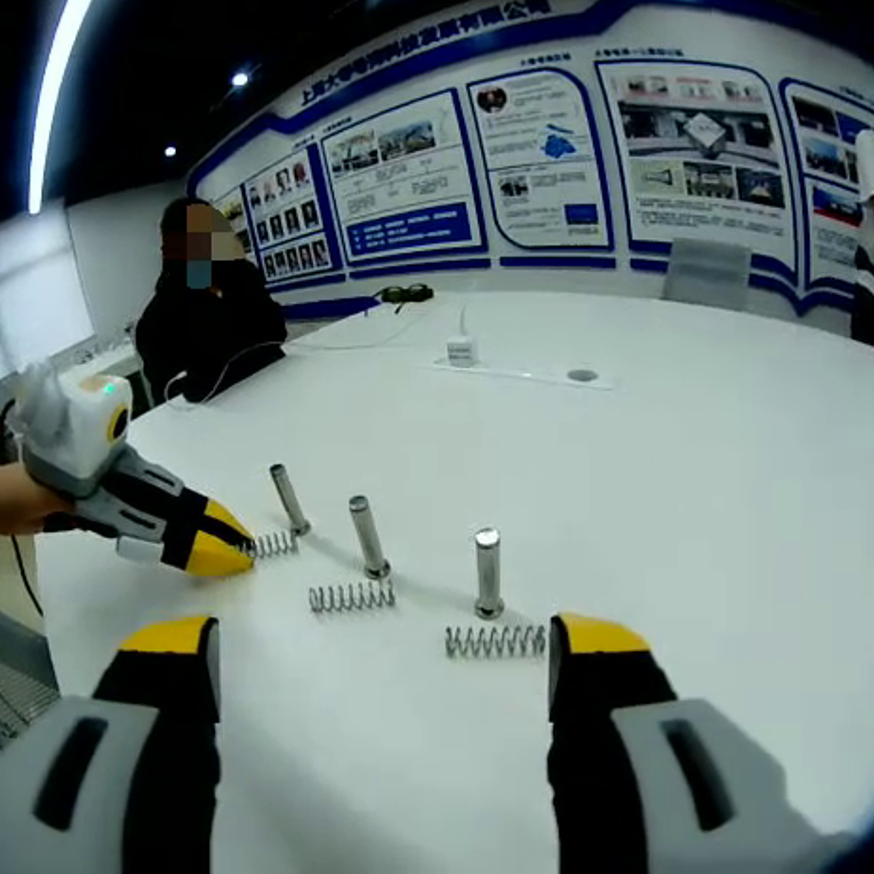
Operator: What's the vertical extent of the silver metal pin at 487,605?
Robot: It's 0.057 metres tall.
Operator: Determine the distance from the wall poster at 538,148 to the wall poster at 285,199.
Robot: About 2.166 metres.
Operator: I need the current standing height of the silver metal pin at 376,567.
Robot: I'd say 0.057 metres.
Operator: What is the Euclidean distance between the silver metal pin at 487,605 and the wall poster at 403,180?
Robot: About 2.662 metres.
